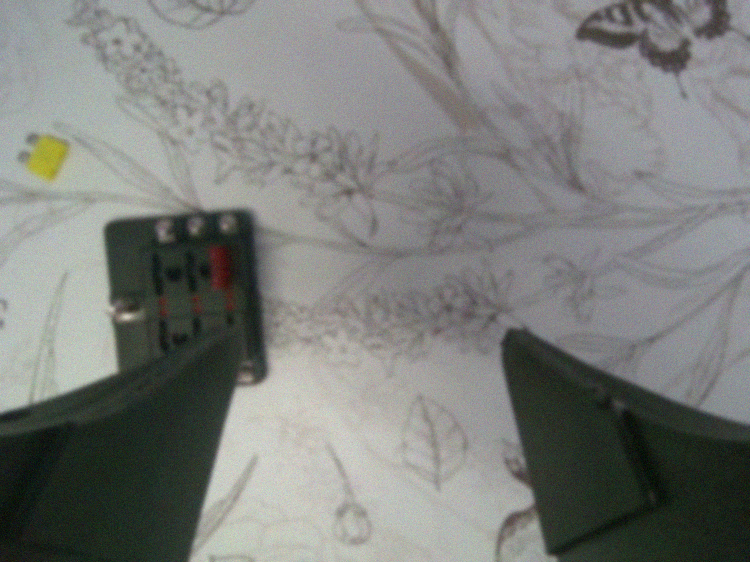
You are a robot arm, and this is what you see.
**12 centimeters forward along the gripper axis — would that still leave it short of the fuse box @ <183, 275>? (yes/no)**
No.

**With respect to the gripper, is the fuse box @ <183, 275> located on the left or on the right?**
Easy: left.

